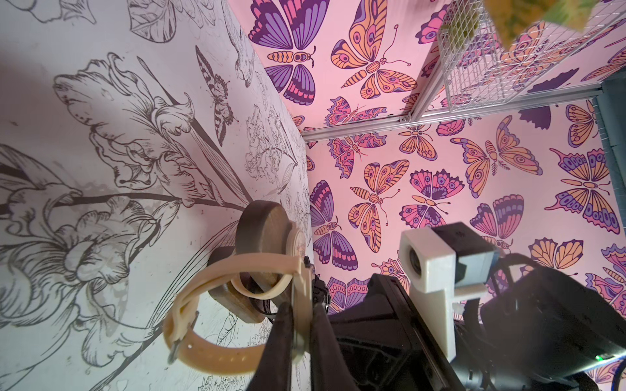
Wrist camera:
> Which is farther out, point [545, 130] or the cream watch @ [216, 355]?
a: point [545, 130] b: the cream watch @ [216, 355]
a
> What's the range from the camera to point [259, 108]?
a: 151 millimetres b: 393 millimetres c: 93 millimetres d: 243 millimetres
b
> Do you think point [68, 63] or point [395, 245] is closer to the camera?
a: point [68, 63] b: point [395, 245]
a
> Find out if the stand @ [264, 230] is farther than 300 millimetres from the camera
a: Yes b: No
b
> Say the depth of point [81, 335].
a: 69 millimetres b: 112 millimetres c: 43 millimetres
b
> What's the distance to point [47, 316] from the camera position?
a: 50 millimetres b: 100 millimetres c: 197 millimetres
b
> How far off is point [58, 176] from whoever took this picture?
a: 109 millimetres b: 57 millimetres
a
